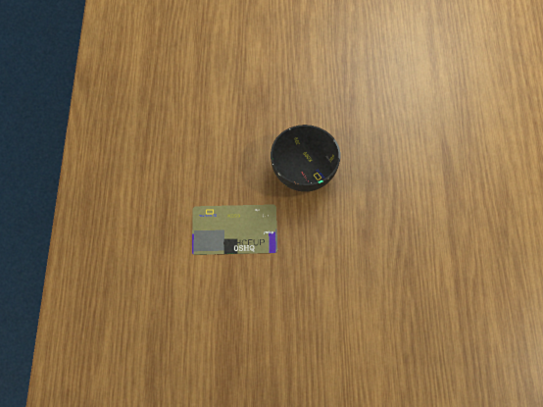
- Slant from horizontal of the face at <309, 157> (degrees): 0 degrees
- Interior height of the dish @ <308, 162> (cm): 2.5 centimeters
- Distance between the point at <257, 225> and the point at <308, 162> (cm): 8.9 centimeters
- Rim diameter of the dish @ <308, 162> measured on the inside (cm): 6.8 centimeters
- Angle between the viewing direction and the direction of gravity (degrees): 27 degrees
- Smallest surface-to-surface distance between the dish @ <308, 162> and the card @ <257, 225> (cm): 2.3 centimeters
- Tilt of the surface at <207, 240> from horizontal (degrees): 0 degrees
